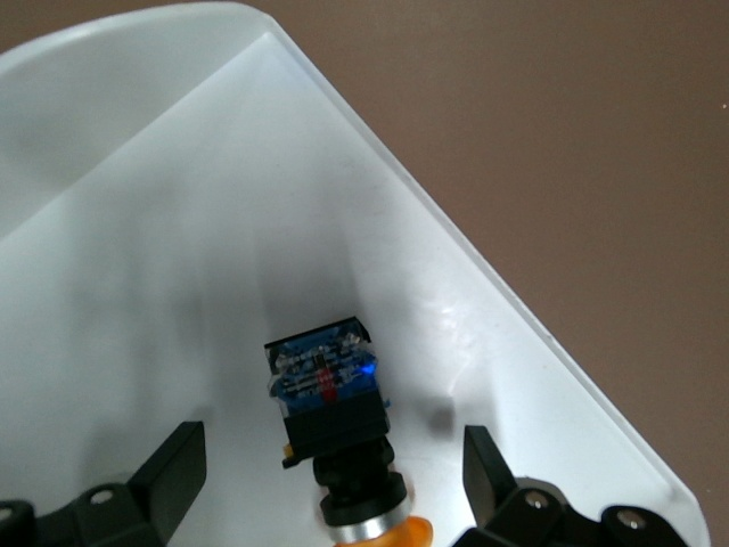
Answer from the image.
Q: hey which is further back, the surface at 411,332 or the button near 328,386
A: the surface at 411,332
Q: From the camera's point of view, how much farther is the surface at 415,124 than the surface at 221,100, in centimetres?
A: about 19.6 cm
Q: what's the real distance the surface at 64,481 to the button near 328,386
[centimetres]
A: about 11.7 cm
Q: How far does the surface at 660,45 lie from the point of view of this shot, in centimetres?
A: about 37.5 cm
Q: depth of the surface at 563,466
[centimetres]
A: about 17.0 cm
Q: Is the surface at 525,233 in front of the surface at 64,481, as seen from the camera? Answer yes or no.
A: no
